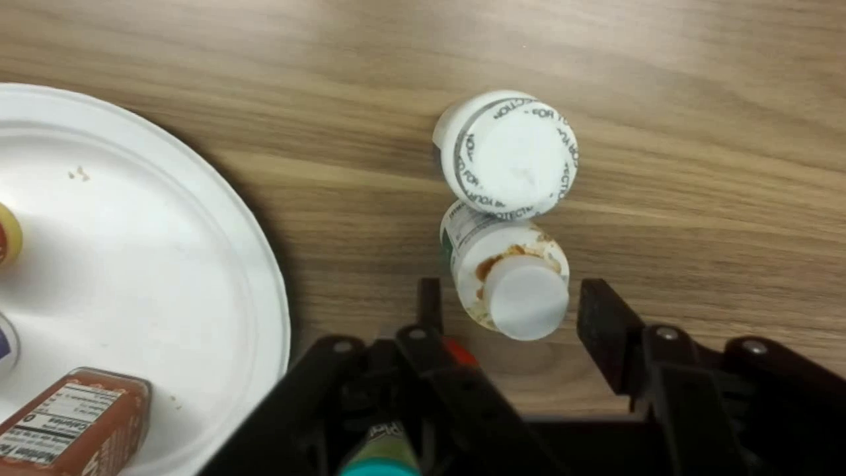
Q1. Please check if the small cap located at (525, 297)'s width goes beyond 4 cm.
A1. No

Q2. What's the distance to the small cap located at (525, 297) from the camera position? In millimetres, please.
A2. That's 157 mm.

